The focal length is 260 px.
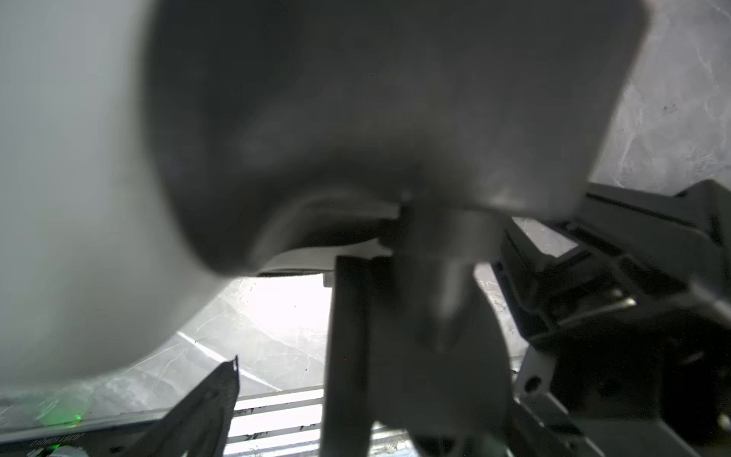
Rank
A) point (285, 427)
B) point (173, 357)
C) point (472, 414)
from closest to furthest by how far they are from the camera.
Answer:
point (472, 414) → point (173, 357) → point (285, 427)

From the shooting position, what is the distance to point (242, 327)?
0.841 ft

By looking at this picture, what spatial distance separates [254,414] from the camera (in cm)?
27.1

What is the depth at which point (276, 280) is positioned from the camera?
25.6 centimetres

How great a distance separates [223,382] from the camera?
77mm

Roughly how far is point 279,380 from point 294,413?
1.67 inches

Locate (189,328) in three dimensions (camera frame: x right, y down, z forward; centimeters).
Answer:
(-17.8, 9.5, 24.7)

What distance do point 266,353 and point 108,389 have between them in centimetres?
15.8

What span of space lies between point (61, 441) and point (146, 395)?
0.09m

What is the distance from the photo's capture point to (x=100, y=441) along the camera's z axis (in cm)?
23.5

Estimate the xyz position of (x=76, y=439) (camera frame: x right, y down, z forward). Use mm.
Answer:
(-288, 197, 233)

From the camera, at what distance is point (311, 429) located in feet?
0.93

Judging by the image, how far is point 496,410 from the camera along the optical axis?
0.194ft

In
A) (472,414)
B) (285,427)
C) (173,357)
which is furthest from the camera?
(285,427)

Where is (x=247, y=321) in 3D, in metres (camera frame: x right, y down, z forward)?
(-0.123, 0.090, 0.256)

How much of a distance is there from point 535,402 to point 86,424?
1.292 ft

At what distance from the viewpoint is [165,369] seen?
248 mm

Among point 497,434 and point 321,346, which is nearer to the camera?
point 497,434

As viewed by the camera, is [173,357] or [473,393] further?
[173,357]

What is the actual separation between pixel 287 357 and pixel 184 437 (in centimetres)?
23.1

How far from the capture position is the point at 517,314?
0.370 feet

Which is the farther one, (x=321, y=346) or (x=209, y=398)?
(x=321, y=346)

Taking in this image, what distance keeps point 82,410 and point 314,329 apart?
24.3cm
